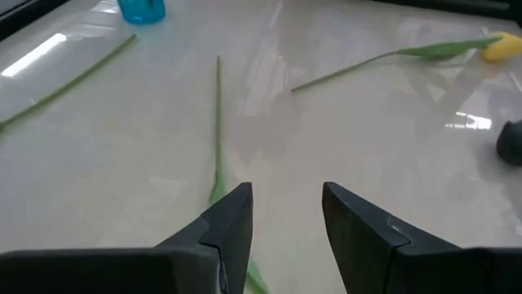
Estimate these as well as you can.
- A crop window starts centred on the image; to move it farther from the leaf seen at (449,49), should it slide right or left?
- Left
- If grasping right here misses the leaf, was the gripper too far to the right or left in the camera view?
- Left
